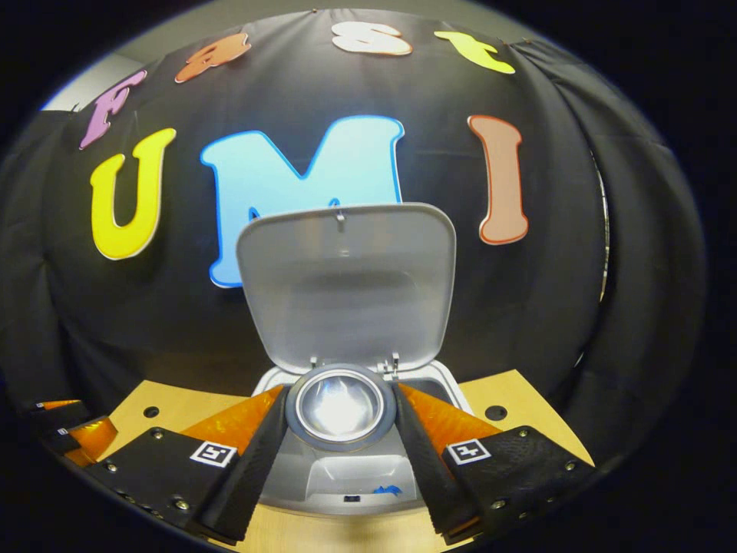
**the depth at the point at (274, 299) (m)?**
About 0.222 m.

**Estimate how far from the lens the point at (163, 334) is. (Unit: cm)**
About 42.1 cm.

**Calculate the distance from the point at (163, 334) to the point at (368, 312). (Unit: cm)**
About 53.4 cm.

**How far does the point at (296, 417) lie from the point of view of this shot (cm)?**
About 11.4 cm.

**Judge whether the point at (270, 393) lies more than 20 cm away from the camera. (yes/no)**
No.

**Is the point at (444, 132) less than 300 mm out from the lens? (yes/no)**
No.

